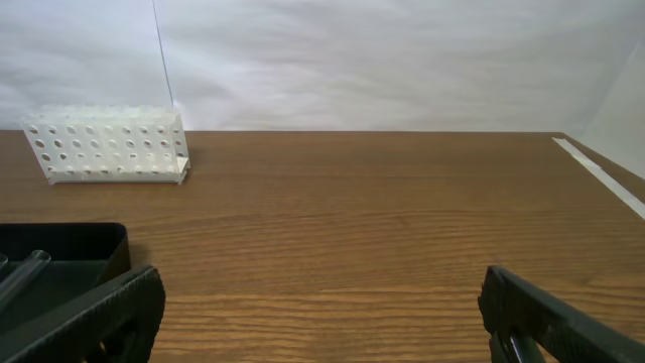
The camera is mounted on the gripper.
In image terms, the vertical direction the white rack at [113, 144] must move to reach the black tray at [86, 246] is down.
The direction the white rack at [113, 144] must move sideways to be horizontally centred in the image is right.
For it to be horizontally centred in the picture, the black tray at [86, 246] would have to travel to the right.
